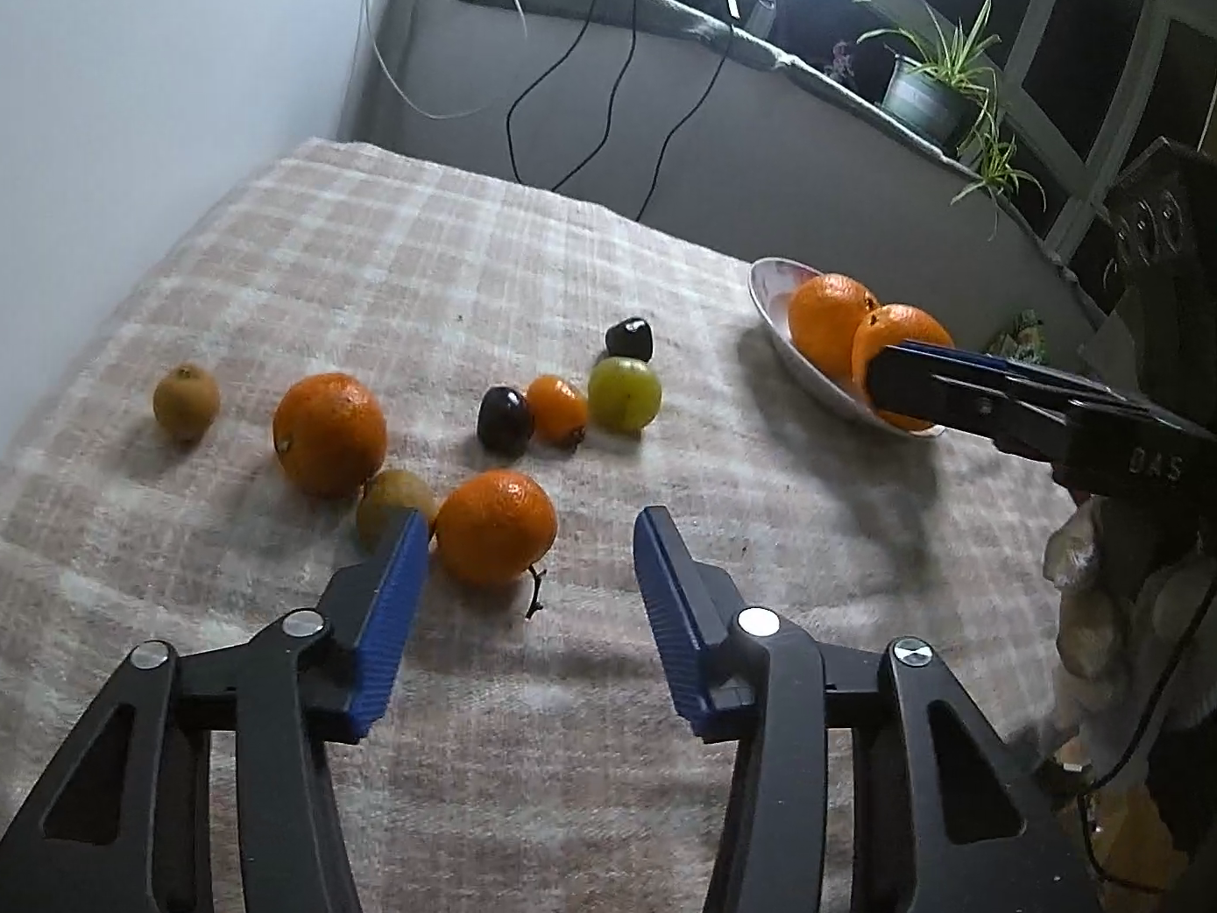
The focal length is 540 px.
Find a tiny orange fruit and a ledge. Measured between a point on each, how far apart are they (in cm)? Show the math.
Tiny orange fruit: pixel (556, 409), depth ≈ 21.5 cm
Ledge: pixel (628, 4), depth ≈ 50.7 cm
Difference in the image plane ≈ 45.8 cm
Depth difference = 50.7 - 21.5 = 29.2 cm
Total distance = √(difference in the image plane² + depth difference²) = √(45.8² + 29.2²) = 54.3 cm
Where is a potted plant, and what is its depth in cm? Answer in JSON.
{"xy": [930, 88], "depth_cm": 56.8}
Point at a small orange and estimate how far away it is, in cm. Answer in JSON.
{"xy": [492, 525], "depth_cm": 14.8}
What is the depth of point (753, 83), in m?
0.561
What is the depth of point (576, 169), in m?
0.640
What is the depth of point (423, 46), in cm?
55.2
